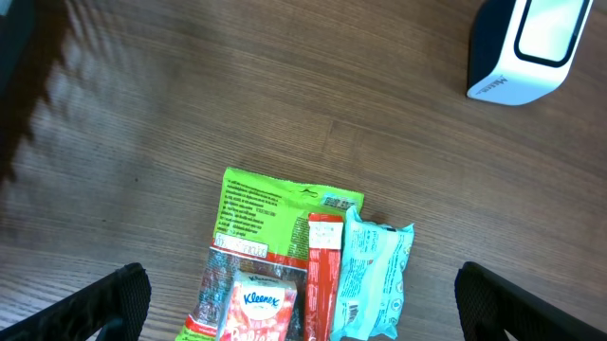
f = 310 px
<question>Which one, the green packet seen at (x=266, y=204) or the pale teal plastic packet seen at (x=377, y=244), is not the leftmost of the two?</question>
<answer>The pale teal plastic packet</answer>
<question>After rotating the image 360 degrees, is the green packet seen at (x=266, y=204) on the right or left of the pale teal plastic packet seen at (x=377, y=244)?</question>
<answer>Left</answer>
